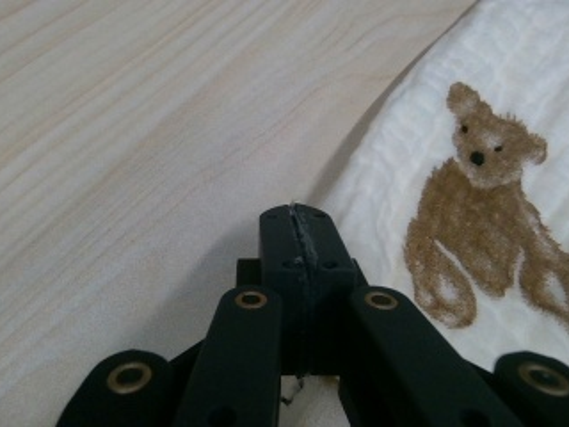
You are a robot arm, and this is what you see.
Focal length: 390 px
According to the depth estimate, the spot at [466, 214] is 0.126 metres from the camera.
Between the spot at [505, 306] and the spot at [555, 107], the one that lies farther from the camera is the spot at [555, 107].
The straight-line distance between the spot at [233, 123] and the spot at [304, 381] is 0.084 metres.
